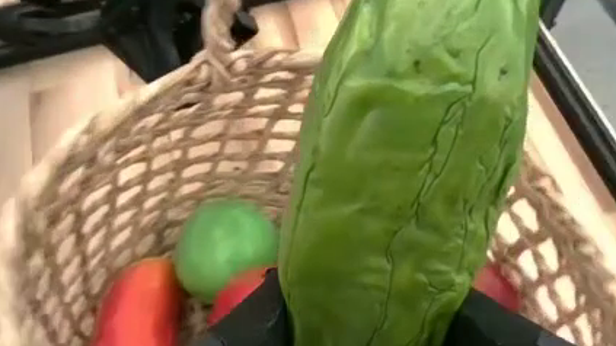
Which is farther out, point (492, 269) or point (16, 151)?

point (16, 151)

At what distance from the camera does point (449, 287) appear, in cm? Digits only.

8.0

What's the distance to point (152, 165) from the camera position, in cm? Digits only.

33.1

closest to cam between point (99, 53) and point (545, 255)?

point (545, 255)

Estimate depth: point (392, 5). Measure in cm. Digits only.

6.9

